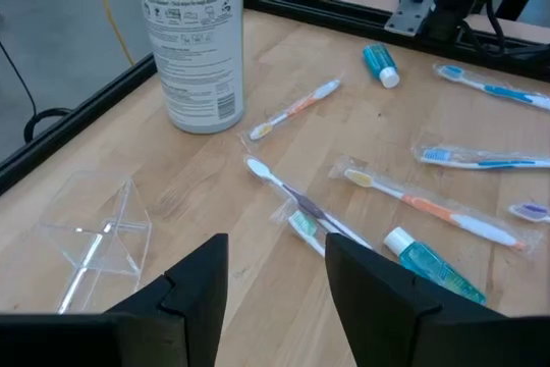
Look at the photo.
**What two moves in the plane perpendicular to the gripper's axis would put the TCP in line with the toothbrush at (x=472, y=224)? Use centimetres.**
right: 22.0; down: 9.5

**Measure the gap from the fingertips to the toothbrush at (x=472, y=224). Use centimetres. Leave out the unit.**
31.5

